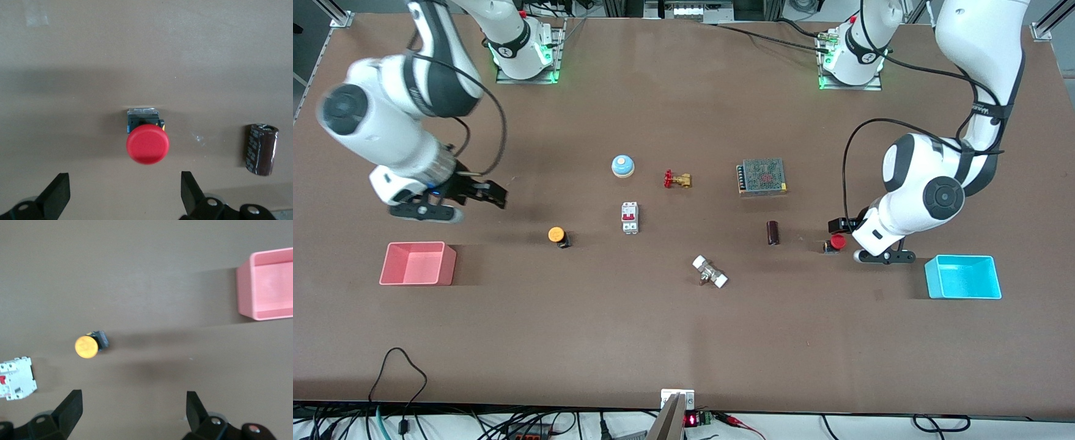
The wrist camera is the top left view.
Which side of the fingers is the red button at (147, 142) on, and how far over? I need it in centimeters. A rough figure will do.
Relative to the jaws, the side-to-side position of the red button at (147, 142) is 2 cm right.
